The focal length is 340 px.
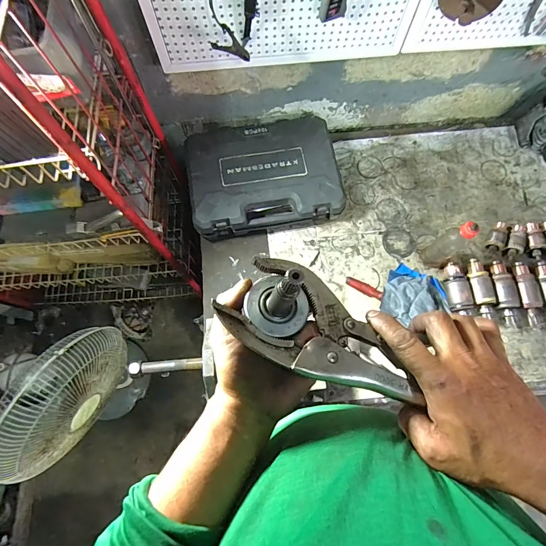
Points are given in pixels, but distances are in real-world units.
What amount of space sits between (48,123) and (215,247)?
1.553 ft

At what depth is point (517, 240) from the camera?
2.721ft

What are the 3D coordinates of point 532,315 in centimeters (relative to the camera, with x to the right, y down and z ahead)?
(61.2, 10.0, 79.8)

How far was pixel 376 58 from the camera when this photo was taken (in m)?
0.771

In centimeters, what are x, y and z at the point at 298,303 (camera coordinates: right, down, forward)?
(2.3, 2.8, 31.1)

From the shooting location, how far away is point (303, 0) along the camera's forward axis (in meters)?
0.601

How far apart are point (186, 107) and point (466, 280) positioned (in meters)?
0.807

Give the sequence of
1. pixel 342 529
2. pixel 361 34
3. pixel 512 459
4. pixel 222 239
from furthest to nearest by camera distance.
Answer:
pixel 222 239
pixel 361 34
pixel 512 459
pixel 342 529

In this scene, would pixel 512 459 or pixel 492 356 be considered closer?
pixel 512 459

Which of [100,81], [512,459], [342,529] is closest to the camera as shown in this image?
[342,529]

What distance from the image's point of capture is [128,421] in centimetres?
127.5

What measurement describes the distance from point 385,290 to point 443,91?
1.813 feet

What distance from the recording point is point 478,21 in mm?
669

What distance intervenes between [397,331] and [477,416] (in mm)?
82

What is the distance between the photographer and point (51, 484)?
3.800 feet

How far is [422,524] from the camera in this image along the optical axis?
0.693ft

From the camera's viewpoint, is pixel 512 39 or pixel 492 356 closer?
pixel 492 356

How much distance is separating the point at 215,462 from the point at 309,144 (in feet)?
2.518

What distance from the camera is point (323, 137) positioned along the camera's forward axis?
863 millimetres

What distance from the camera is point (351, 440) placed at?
0.918ft

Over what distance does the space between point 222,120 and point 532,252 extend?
33.65 inches

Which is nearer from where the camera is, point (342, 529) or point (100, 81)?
point (342, 529)

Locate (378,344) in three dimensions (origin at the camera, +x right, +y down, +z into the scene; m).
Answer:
(0.096, 0.066, 0.308)
